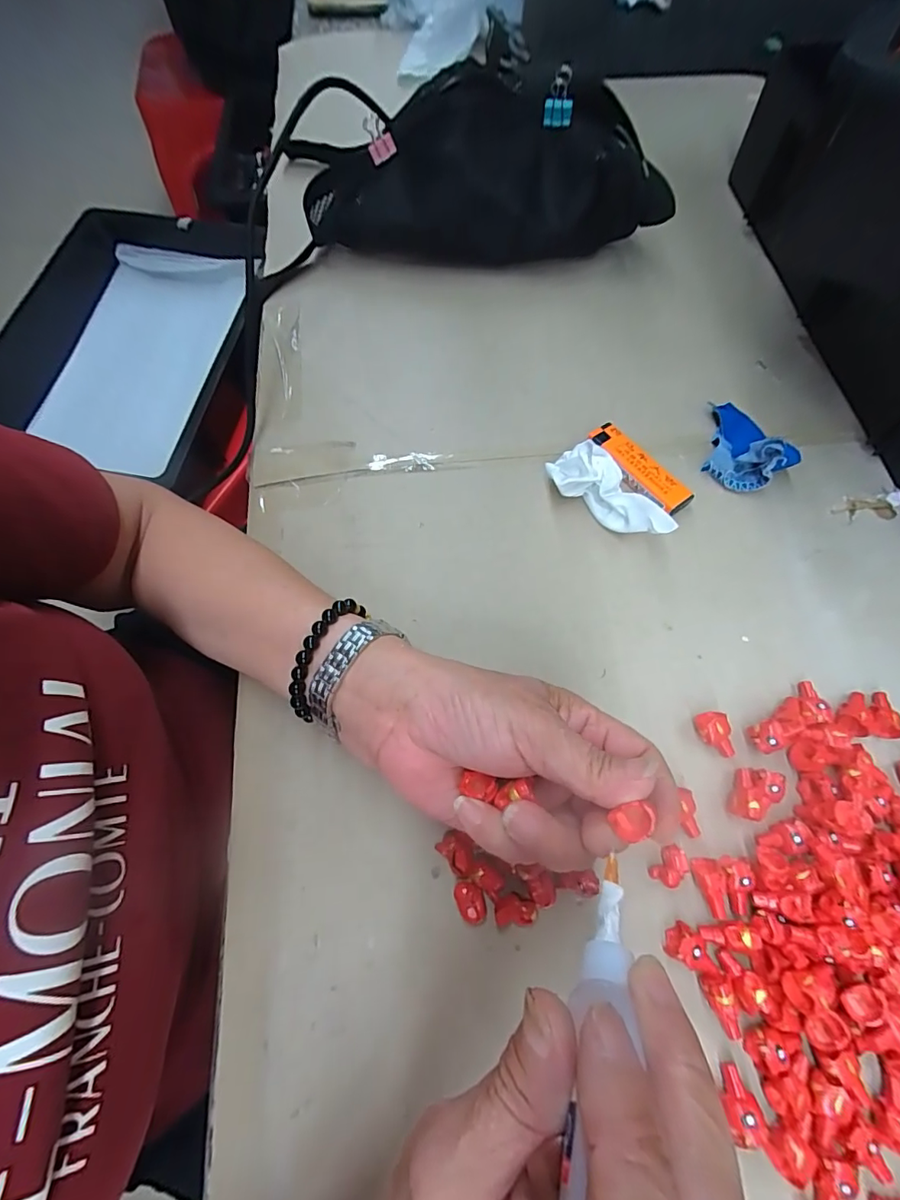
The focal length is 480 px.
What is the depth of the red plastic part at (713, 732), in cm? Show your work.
Edges: (722, 712), (722, 756)
Actual size ≈ 2.5 cm
Size in the image = 756 - 712 = 44 px
Depth = focal length * actual size / size in the image = 480 * 2.5 / 44 = 27.3 cm
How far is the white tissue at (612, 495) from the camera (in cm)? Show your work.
Edges: (575, 445), (665, 534)
Actual size ≈ 8.3 cm
Size in the image = sqrt((665 - 575)^2 + (534 - 445)^2) = 127 px
Depth = focal length * actual size / size in the image = 480 * 8.3 / 127 = 31.4 cm
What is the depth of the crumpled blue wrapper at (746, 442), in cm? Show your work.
Edges: (712, 407), (797, 465)
Actual size ≈ 7.1 cm
Size in the image = sqrt((797 - 712)^2 + (465 - 407)^2) = 103 px
Depth = focal length * actual size / size in the image = 480 * 7.1 / 103 = 33.1 cm
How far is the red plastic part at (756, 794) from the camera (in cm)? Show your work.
Edges: (729, 794), (784, 794)
Actual size ≈ 3.0 cm
Size in the image = 784 - 729 = 55 px
Depth = focal length * actual size / size in the image = 480 * 3.0 / 55 = 26.2 cm
